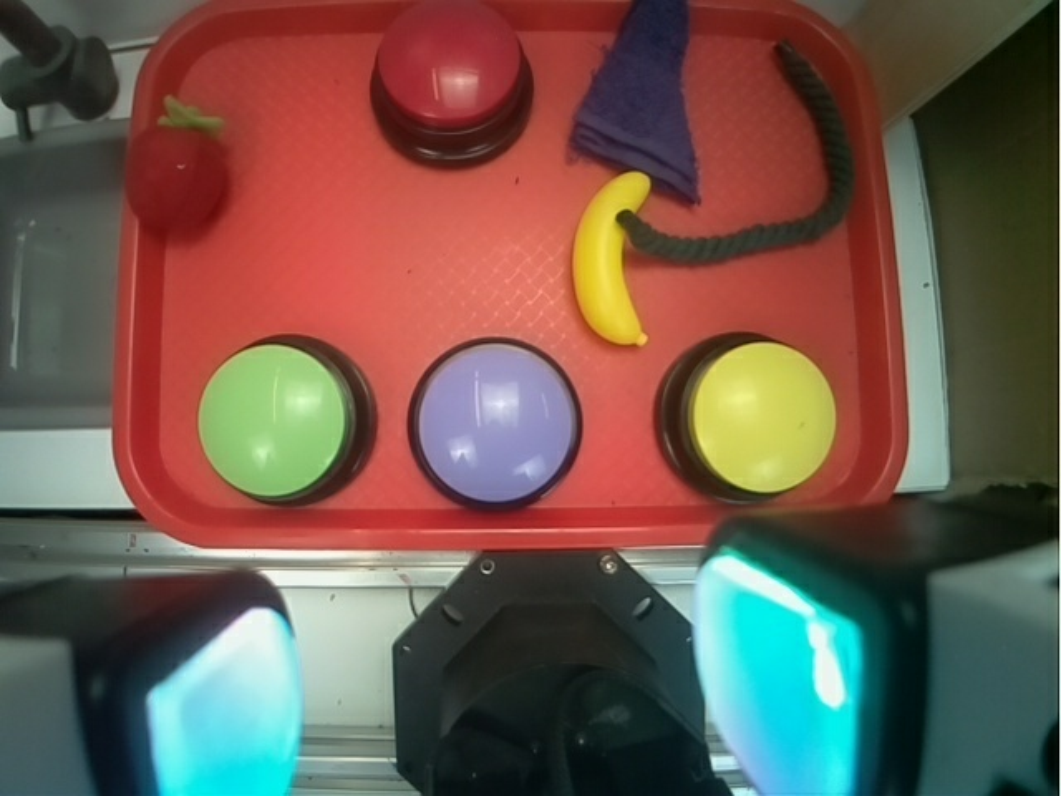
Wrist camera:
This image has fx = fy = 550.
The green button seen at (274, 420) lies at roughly 24.5 centimeters from the camera.
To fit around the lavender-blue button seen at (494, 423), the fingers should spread 7.9 centimeters.
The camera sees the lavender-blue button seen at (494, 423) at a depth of 24.8 centimeters.
